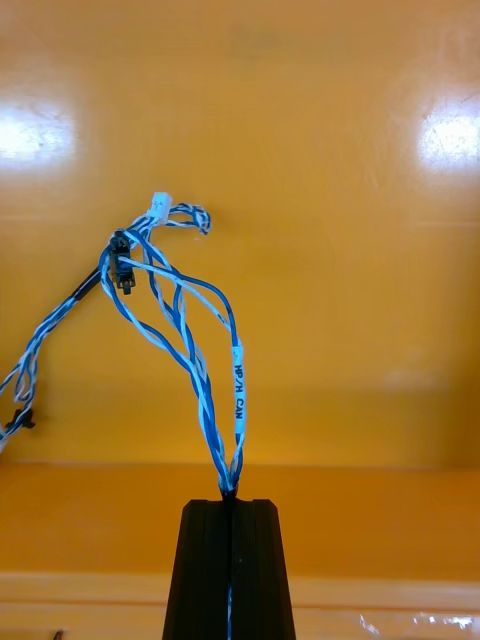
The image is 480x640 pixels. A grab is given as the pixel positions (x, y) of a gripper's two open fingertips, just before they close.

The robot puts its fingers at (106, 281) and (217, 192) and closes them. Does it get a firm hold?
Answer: Yes

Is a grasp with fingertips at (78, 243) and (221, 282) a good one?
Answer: Yes

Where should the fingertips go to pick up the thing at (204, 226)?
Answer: [[68, 240], [234, 268]]

